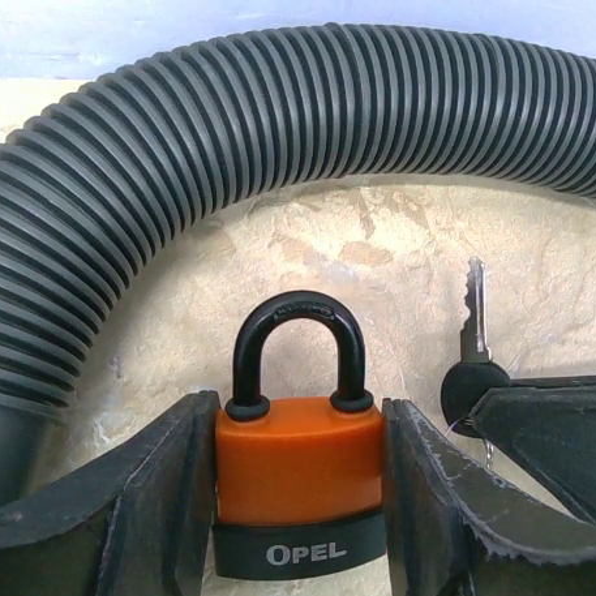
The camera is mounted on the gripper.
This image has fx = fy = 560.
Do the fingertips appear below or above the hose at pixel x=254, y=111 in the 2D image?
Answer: The fingertips appear below the hose at pixel x=254, y=111 in the 2D image.
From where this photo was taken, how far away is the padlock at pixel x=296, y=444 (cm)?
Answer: 12.9 centimeters or so.
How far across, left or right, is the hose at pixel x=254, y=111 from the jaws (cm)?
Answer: Around 1.3 centimeters left.
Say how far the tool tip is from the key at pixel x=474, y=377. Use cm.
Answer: Distance is 5.4 centimeters.
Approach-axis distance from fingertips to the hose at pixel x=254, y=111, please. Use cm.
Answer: 6.1 centimeters.
